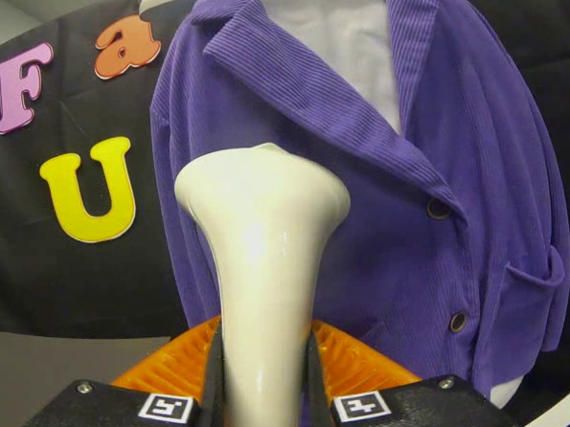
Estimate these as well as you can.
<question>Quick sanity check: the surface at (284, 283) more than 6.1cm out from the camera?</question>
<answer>Yes.</answer>
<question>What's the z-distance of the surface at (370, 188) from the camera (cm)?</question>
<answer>22.6</answer>
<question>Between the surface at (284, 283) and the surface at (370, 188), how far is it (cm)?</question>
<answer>13.0</answer>
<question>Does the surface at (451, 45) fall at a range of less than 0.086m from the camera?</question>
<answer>No.</answer>
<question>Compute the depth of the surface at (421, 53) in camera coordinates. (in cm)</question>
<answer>20.6</answer>
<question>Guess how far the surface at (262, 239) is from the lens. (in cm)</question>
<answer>12.8</answer>
